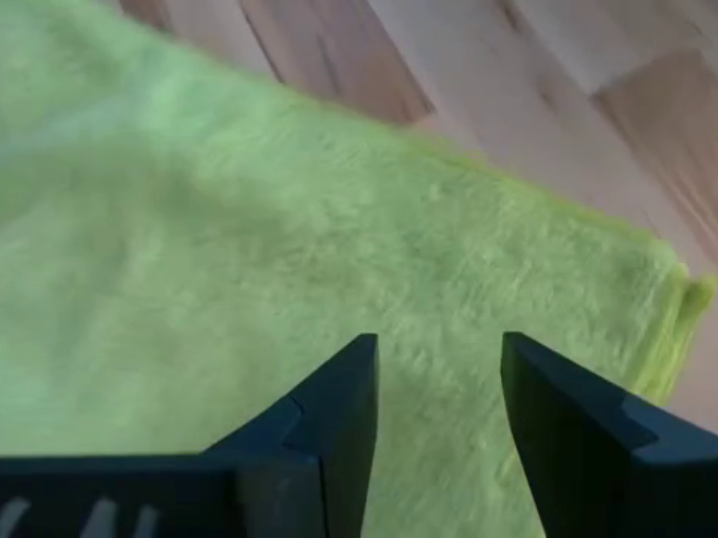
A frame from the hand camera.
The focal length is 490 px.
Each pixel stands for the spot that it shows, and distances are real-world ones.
* **distance from the spot at x=180, y=437 to the spot at x=314, y=227:** 7.3 cm
* **Euclidean the spot at x=329, y=452–the spot at x=74, y=472:** 3.1 cm
* **the spot at x=329, y=452 distance to camera:** 6.1 cm
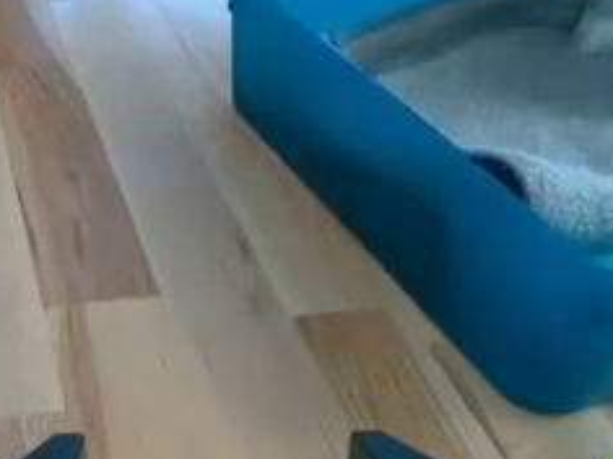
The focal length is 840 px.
* **distance from the spot at x=58, y=169 to the spot at x=416, y=79:** 16.5 cm
* **Euclidean the spot at x=66, y=405–the spot at x=123, y=291:** 6.0 cm
* **the spot at x=338, y=86 distance to camera:** 34.6 cm
